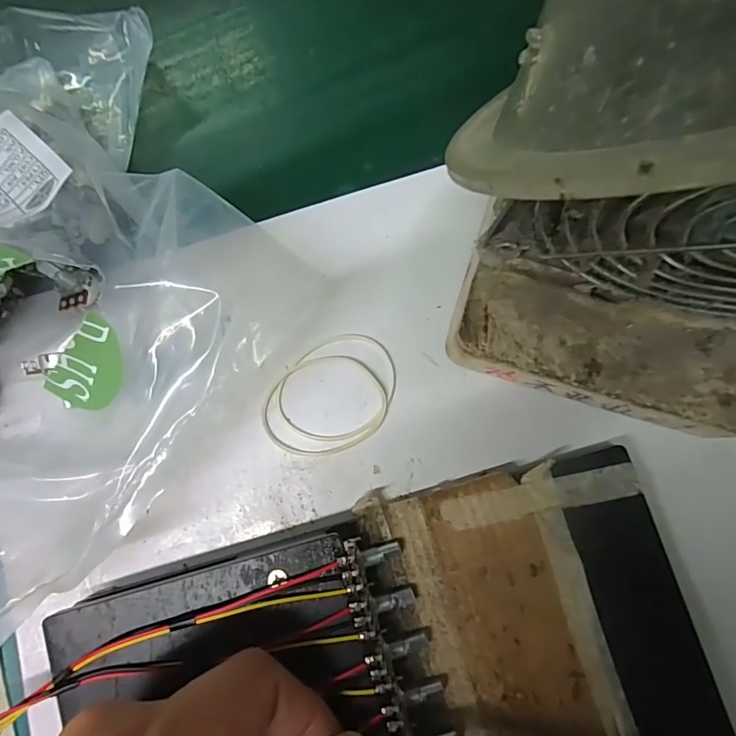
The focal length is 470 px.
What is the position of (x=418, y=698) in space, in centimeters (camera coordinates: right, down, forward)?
(1.7, 11.8, 16.1)

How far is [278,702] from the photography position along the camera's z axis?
128 mm

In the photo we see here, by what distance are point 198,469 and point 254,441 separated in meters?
0.027

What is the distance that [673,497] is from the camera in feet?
0.624

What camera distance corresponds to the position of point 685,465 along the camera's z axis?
0.630 feet

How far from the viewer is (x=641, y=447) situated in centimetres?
19.2

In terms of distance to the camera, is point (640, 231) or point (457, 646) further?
point (457, 646)

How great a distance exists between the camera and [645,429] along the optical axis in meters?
0.193

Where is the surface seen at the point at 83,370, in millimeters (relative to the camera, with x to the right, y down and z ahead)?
(-104, 1, 163)

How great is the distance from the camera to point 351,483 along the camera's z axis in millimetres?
191

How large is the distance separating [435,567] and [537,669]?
50mm

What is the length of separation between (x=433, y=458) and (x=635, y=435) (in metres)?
0.079

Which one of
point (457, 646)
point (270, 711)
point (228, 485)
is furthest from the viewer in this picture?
point (228, 485)

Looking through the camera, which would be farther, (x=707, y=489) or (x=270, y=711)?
(x=707, y=489)

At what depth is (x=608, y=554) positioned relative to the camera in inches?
6.97

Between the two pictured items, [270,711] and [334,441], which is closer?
[270,711]

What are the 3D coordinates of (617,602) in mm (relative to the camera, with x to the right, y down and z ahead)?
(90, 86, 174)

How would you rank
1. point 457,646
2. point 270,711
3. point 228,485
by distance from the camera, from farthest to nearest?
point 228,485 → point 457,646 → point 270,711

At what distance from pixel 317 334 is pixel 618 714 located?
0.179m

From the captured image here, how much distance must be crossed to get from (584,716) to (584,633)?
0.094 ft

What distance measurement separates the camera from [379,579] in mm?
174

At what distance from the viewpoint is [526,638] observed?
6.70 inches

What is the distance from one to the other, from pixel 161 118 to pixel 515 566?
0.247 m
